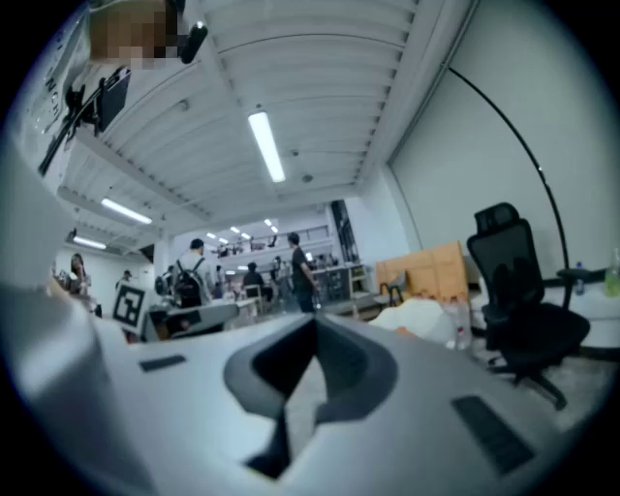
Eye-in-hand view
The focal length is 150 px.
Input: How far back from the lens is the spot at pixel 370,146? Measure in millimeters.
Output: 2128
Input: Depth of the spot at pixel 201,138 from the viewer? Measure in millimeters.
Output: 1351
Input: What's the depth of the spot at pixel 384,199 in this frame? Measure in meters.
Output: 2.331
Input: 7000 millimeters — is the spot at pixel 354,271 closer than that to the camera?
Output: yes
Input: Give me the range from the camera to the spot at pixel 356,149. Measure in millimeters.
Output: 2227
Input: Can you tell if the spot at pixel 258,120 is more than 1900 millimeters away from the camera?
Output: no
